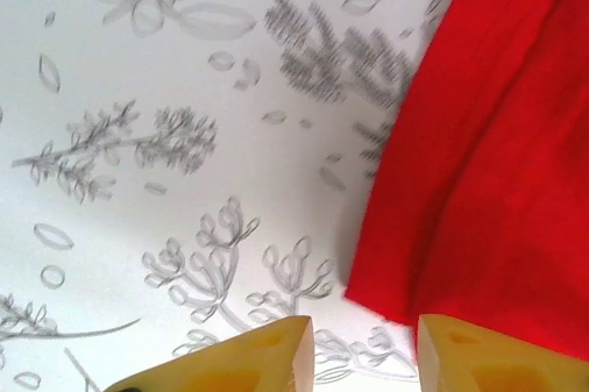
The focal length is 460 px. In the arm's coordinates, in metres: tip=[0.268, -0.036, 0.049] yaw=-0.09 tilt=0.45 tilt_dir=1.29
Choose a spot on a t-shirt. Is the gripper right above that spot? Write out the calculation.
T-shirt: at (563, 122)
Going straight down, the gripper lands at: (353, 286)
Offset right in the image ≈ 0.061 m
Offset up in the image ≈ 0.047 m
Image right, in the arm's axes = (cos(yaw), sin(yaw)) = (cos(-0.09), sin(-0.09)) = (0.996, -0.090)
Image up, in the arm's axes = (-sin(yaw), cos(yaw)) = (0.090, 0.996)
Move = offset right × image right + offset up × image up = 0.061 × (0.996, -0.090) + 0.047 × (0.090, 0.996) = (0.065, 0.041) m
New position = tip + move = (0.268, -0.036) + (0.065, 0.041) = (0.333, 0.005) m
Distance to move = √(0.065² + 0.041²) = 0.077 m
Lined up (within 0.02 m)? 0.077 ≥ 0.02, so no
